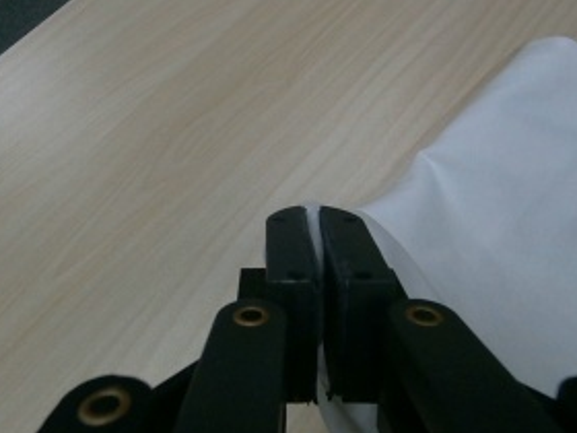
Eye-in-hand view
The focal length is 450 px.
Question: Has point [462, 34] got more than 20 cm of space between it and the camera? Yes or no?
Answer: yes

Question: what depth is the cloth at [559, 213] at
Answer: 23.6 cm

Question: Tell me the distance from the viewpoint to point [419, 62].
Answer: 29.8 cm

